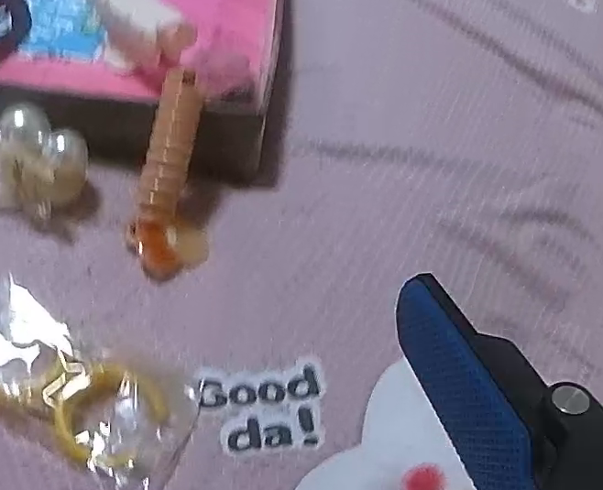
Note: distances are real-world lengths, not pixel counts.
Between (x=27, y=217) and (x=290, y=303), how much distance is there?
0.12 metres

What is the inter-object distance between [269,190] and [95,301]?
0.302 feet

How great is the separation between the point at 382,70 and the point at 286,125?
0.279ft

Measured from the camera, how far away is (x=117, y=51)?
28.6 centimetres

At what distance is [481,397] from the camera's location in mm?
88

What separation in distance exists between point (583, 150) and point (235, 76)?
0.22 meters

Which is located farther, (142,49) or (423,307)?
(142,49)

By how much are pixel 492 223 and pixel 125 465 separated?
0.19m

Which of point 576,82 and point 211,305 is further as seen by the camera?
point 576,82

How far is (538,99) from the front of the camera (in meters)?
0.34

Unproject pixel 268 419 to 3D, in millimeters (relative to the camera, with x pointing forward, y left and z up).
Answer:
(192, 9, -62)

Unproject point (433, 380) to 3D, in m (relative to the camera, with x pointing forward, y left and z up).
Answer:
(0.106, -0.026, -0.027)

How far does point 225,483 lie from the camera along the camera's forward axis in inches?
6.96

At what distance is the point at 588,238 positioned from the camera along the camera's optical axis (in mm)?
274

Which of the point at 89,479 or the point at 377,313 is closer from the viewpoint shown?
the point at 89,479

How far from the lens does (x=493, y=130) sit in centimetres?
30.9

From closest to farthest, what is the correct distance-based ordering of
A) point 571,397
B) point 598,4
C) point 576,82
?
point 571,397 < point 576,82 < point 598,4

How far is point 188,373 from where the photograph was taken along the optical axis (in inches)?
7.73

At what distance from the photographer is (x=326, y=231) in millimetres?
244

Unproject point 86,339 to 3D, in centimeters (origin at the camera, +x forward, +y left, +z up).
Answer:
(19.5, 7.6, -3.7)

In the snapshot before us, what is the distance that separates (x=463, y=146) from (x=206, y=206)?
0.471 feet

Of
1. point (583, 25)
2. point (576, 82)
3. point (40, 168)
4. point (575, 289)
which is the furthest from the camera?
point (583, 25)

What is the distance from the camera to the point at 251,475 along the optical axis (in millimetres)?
180
